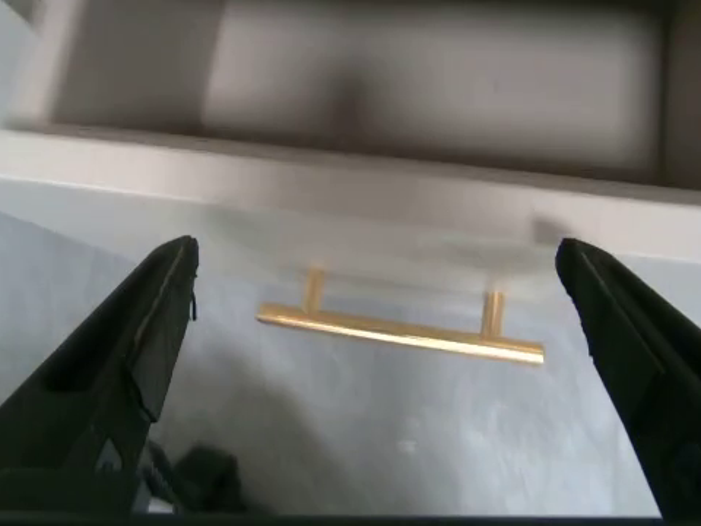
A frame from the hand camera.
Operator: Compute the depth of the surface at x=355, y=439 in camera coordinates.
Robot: Depth: 26.2 inches.
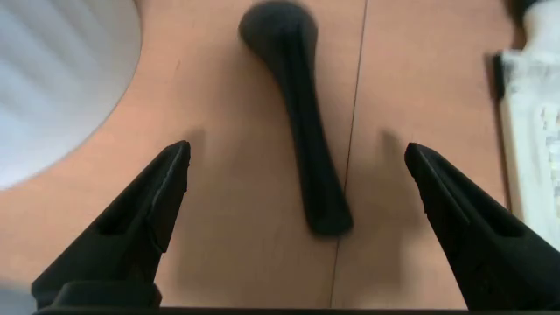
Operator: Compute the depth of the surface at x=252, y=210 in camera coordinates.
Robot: Depth: 6.2 inches.
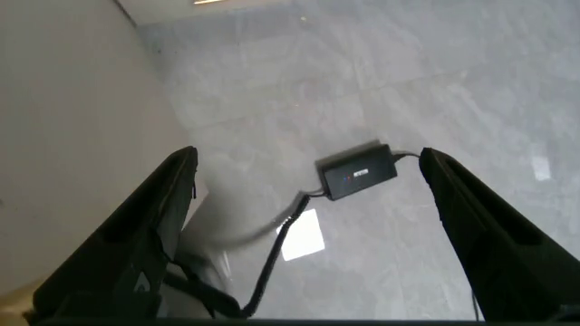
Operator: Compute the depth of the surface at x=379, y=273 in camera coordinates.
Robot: Depth: 35.7 inches.
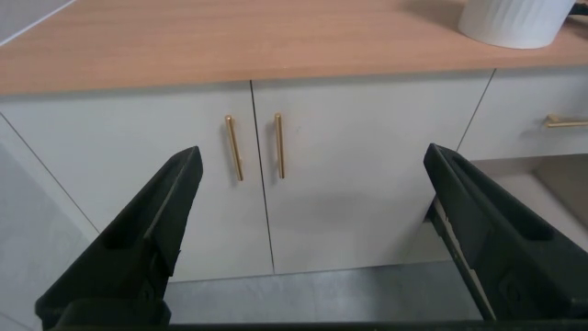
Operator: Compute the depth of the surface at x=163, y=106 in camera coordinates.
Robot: Depth: 18.5 inches.
